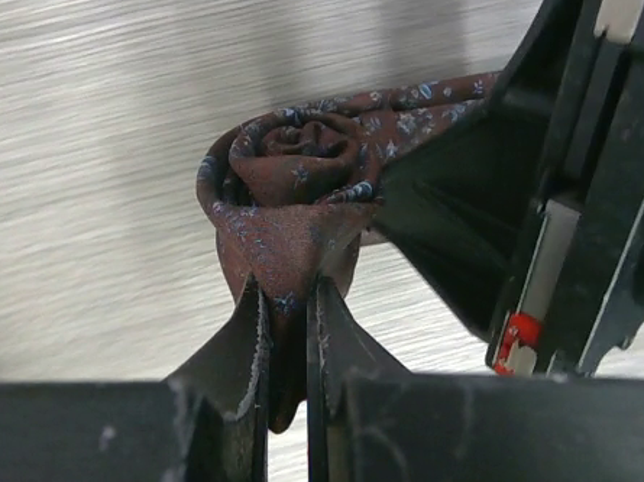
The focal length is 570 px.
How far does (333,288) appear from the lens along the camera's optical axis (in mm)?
132

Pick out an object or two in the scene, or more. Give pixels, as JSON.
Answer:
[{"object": "roll", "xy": [300, 158]}]

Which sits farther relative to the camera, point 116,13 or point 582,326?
point 116,13

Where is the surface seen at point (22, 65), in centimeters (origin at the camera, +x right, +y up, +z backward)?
(-11.6, 6.8, -21.2)

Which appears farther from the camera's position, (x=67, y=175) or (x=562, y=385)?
(x=67, y=175)

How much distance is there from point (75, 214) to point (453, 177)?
15.5 cm

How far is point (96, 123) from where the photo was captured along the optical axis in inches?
8.74

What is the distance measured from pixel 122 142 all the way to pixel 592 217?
0.587 ft

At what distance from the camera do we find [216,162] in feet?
0.577

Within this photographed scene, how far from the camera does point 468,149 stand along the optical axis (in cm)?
15.6

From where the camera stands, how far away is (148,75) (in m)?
0.220

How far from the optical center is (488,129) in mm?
147

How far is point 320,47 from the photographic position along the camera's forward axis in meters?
0.225

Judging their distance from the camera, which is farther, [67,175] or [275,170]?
[67,175]

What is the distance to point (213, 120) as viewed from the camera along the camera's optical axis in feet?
0.747

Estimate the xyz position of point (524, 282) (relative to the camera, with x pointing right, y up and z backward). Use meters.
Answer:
(0.047, -0.010, -0.132)

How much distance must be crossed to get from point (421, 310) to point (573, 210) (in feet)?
0.500
